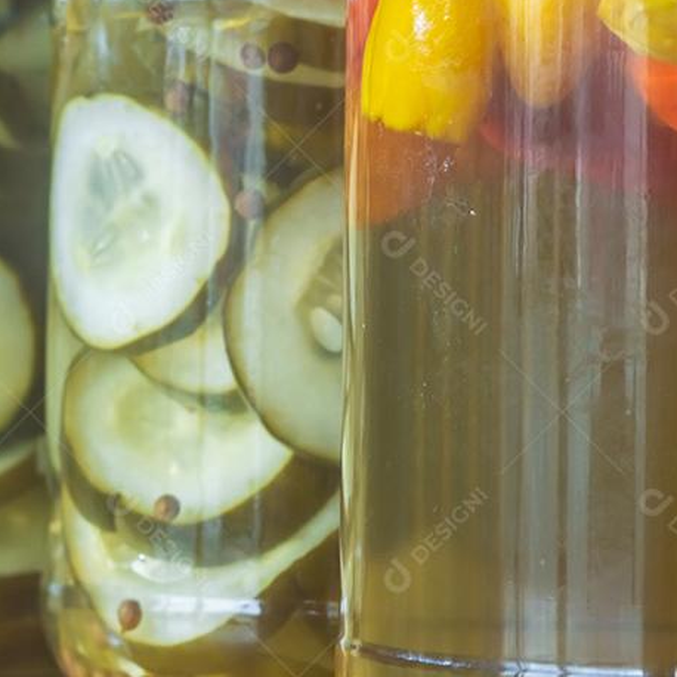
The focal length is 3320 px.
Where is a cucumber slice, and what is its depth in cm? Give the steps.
Location: (293, 320)
Edges: (290, 444), (309, 182)
Apparent size = sqrt((309 - 290)**2 + (444 - 182)**2) = 263 px
Real size ~ 4.7 cm
Distance from the camera = focal length * real size / apparent size = 3320 * 4.7 / 263 = 59.3 cm
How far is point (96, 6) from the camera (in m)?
0.612
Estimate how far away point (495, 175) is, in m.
0.531
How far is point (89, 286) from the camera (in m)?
0.611
